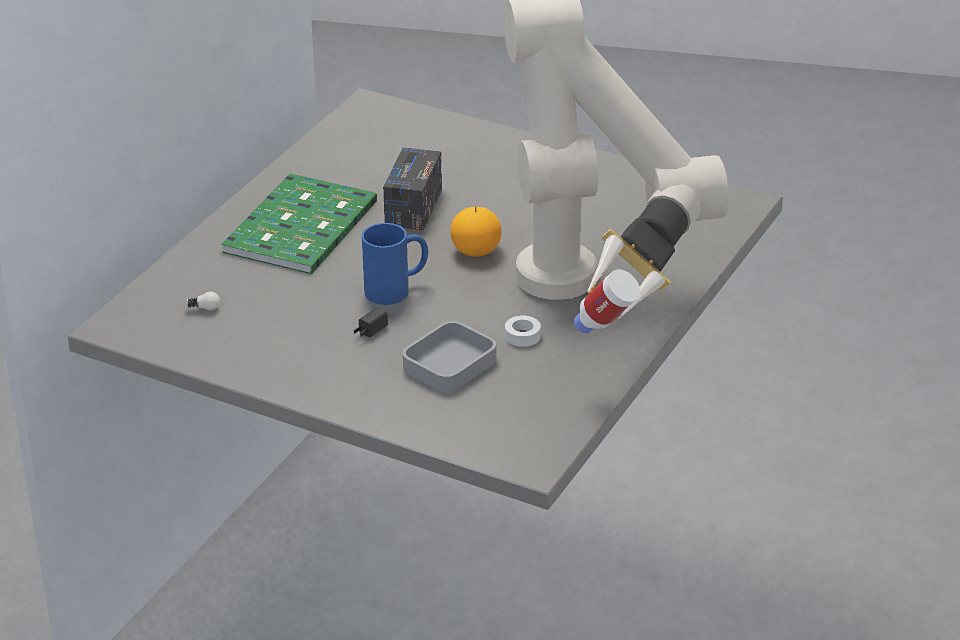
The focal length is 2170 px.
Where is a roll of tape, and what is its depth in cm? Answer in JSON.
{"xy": [522, 336], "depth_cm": 319.4}
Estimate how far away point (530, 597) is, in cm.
387.1
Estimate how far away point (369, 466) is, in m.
4.178
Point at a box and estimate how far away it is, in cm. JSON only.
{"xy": [413, 188], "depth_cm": 343.1}
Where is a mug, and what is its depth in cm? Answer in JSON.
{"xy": [388, 262], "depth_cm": 325.4}
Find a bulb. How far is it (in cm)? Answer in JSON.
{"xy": [205, 301], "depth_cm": 327.1}
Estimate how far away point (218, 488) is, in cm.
399.3
